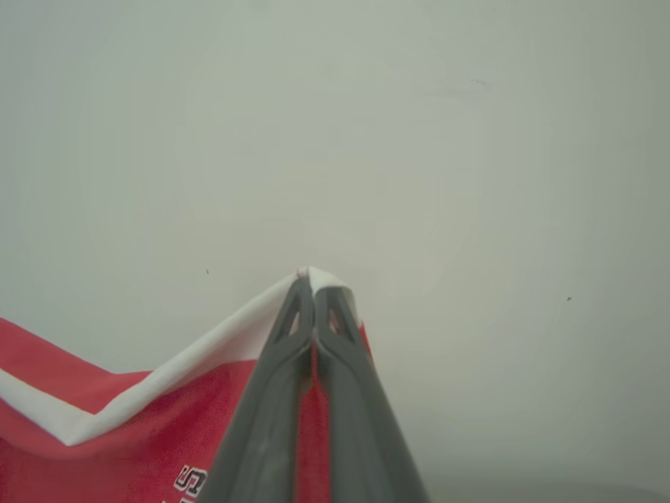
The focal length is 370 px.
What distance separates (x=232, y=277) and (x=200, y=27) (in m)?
0.378

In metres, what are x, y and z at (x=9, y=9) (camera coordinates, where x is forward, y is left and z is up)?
(0.555, 0.507, 0.379)

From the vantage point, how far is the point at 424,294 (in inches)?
22.80

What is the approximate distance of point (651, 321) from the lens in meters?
0.515

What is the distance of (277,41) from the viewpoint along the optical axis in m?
0.494

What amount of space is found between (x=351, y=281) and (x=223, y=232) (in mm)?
241

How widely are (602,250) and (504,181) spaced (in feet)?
0.608

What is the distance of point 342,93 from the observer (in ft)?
1.619

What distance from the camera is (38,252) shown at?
2.398ft

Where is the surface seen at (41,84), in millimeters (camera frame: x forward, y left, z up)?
(577, 471, 268)

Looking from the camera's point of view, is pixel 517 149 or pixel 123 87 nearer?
pixel 517 149

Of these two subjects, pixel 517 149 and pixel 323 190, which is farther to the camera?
pixel 323 190

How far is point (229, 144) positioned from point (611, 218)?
543 millimetres

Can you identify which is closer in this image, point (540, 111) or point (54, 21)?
point (540, 111)

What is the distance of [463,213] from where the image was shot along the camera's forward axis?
48.9 centimetres

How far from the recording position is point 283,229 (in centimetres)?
60.4

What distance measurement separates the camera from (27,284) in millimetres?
745

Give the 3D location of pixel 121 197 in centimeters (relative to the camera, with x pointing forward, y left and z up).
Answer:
(66.0, 38.8, 9.9)

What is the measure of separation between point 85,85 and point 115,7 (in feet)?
0.403

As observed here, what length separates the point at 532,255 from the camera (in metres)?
0.527

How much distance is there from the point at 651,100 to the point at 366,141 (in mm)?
321
